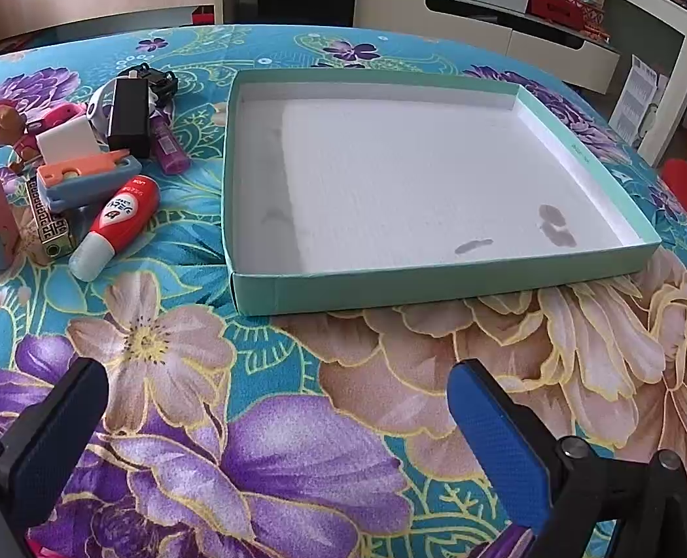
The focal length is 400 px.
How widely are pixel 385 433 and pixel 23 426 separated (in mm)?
135

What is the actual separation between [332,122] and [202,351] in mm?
218

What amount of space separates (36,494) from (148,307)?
0.14m

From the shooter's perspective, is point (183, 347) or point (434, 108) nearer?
point (183, 347)

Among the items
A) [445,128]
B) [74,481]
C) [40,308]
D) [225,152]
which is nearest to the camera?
[74,481]

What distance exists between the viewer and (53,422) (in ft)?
0.22

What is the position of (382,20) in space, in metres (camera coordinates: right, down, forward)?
(0.175, -0.908, 1.214)

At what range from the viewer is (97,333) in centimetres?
16.8

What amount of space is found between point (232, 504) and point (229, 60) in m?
0.41

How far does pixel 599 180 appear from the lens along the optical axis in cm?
27.9

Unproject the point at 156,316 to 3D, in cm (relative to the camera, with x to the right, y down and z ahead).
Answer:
(-9.0, 1.9, 17.9)

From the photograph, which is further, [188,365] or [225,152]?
[225,152]

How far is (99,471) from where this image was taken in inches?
5.10

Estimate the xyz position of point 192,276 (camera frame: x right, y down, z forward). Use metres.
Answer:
(-0.078, -0.001, 0.198)

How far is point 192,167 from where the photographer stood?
25.8cm

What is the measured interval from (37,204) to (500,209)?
31.1 centimetres

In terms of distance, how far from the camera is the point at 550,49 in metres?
1.32

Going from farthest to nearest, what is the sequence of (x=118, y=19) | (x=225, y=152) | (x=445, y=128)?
(x=118, y=19), (x=445, y=128), (x=225, y=152)

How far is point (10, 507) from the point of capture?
0.05 m

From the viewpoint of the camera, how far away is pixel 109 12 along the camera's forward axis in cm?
111.1

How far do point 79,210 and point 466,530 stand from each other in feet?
0.90

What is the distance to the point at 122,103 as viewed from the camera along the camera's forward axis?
0.23 metres

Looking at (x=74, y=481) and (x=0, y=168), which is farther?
(x=0, y=168)
